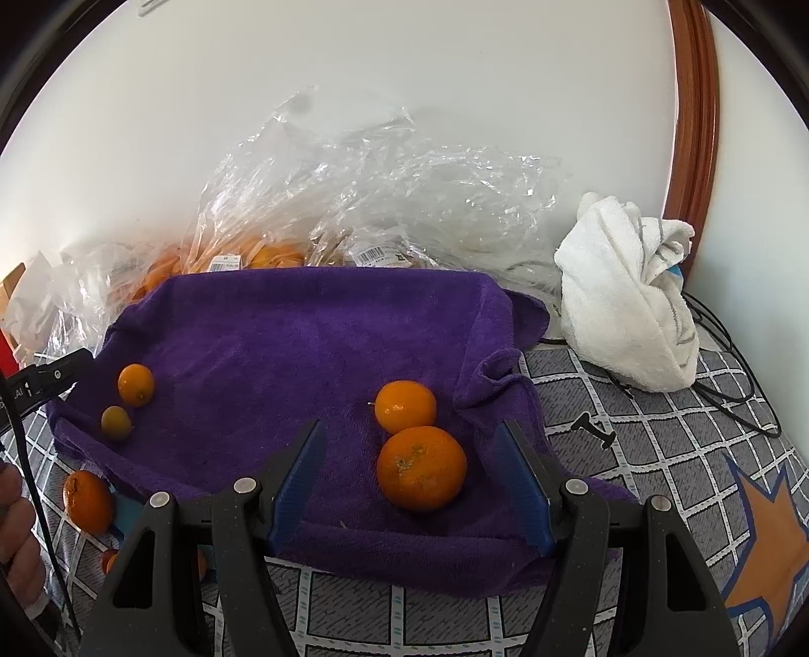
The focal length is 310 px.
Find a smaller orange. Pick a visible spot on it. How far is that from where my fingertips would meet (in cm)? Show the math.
Where the fingertips would meet: at (412, 430), depth ≈ 12.9 cm
Smaller orange: at (403, 405), depth ≈ 15.6 cm
Forward = object depth - fingertip depth = 15.6 - 12.9 = 2.7 cm
Right of the fingertips ≈ -0.5 cm
Down from the fingertips ≈ -0.6 cm
Distance = sqrt(forward^2 + right^2 + down^2) = sqrt(2.7^2 + (-0.5)^2 + (-0.6)^2) = 2.8 cm
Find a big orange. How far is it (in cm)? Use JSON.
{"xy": [419, 464], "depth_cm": 12.5}
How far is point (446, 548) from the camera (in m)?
0.094
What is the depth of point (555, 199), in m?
0.293
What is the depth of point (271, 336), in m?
0.235
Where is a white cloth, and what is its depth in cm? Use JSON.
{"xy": [627, 320], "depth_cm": 17.3}
